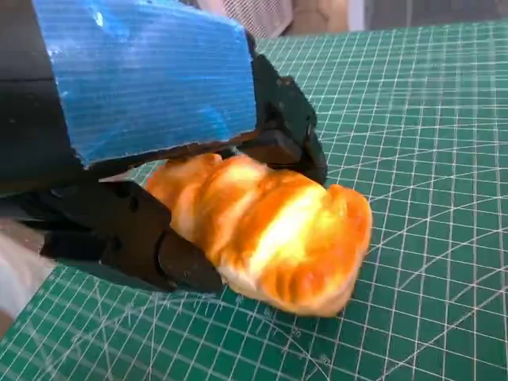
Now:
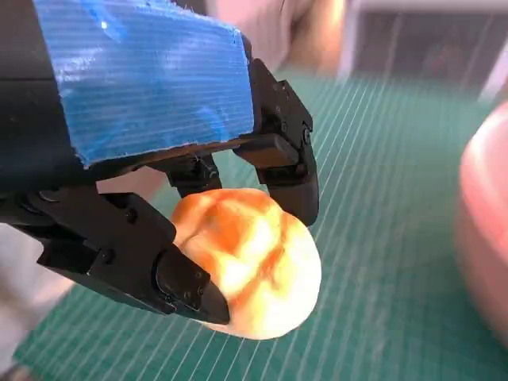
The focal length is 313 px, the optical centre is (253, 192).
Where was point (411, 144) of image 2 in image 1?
[466, 105]
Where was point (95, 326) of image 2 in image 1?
out of view
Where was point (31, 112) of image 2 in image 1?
on the gripper
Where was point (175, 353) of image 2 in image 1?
out of view
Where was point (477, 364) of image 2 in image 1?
out of view
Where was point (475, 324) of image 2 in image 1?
out of view
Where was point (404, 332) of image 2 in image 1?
out of view
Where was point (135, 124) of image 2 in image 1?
on the gripper
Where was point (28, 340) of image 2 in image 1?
out of view
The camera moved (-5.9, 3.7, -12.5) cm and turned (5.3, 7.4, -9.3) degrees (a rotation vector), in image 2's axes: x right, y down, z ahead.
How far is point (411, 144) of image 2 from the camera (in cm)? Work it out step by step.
Same point in image 1: (466, 105)
Lens distortion: small
With the camera's turn undone = (466, 105) rotated by (-5.3, -7.4, 9.3) degrees = (416, 170)
Shift in y = 170 - 144 = 26 px
Pixels from centre = 170 - 192 = -22 px
Depth = (focal length * move down - pixels from centre * move ahead) / shift = (313 * 3.7 - (-22) * (-12.5)) / 26 = (1158.1 - 275) / 26 = 883.1 / 26 = 34.0 cm
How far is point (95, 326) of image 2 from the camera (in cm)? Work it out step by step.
Same point in image 1: out of view, so can't triangulate
Depth by eye ≈ 21.1 cm
